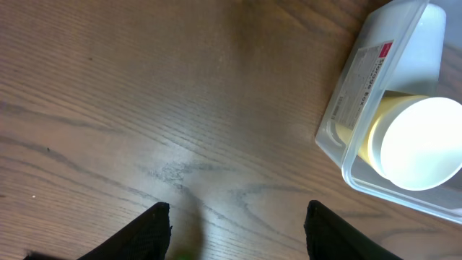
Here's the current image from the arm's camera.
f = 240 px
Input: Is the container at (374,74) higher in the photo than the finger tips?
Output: Yes.
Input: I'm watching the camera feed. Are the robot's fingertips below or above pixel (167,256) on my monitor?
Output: Above.
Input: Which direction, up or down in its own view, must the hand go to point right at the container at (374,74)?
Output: Up.
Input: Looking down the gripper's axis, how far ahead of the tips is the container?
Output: 12.6 centimeters.
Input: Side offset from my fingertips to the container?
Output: Right 11.9 centimeters.
